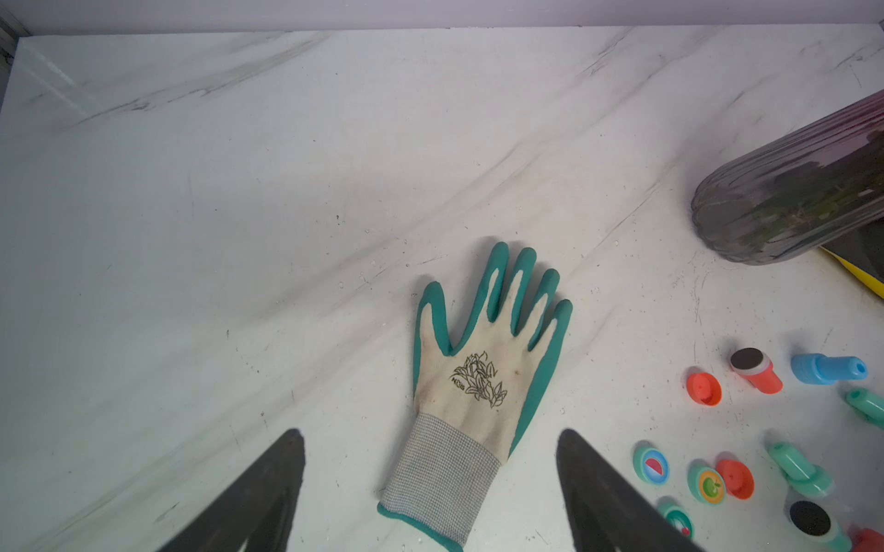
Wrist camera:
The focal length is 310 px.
1. Which of these is nearer to the robot's fingertips: the orange cap at (704, 388) or the glove at (480, 382)?
the glove
